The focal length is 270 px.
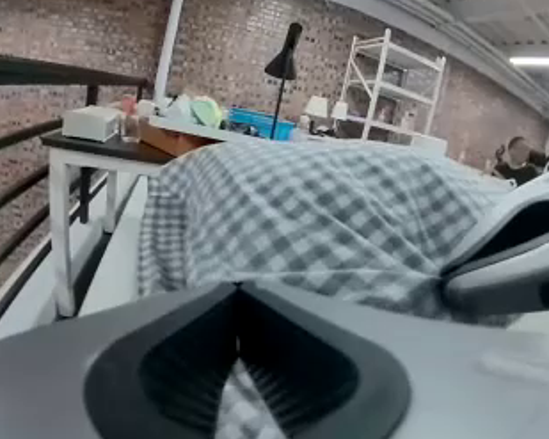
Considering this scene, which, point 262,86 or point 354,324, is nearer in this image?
point 354,324

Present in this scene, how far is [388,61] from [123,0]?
324.9cm

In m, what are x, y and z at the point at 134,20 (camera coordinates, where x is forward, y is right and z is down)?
(2.047, -1.446, -2.046)

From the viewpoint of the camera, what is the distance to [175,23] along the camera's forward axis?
2092 millimetres

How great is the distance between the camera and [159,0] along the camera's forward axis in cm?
203.2

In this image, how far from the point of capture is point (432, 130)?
378.6cm

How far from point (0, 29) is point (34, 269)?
10.295ft

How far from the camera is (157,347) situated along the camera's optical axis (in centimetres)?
7.1

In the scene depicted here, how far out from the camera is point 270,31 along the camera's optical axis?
252.2 centimetres

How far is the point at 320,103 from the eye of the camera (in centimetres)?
232.0

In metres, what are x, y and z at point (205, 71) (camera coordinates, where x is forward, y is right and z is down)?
(2.525, -0.725, -1.578)

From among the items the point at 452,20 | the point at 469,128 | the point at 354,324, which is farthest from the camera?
the point at 469,128

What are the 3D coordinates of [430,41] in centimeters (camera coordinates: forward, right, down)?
(309.5, 235.3, -236.1)

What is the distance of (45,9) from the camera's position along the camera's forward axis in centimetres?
165.0

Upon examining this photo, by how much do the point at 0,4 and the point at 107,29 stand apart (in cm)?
146.2

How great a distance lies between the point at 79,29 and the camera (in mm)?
1893

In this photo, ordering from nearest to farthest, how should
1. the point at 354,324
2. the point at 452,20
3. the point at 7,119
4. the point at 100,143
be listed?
the point at 354,324
the point at 100,143
the point at 7,119
the point at 452,20

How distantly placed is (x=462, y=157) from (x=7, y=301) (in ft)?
18.495

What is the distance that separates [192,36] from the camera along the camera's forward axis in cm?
231.1

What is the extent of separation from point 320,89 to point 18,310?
10.903 feet

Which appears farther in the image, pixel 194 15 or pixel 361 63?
pixel 361 63

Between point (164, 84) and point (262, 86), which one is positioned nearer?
point (164, 84)

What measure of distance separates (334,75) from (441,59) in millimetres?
1337
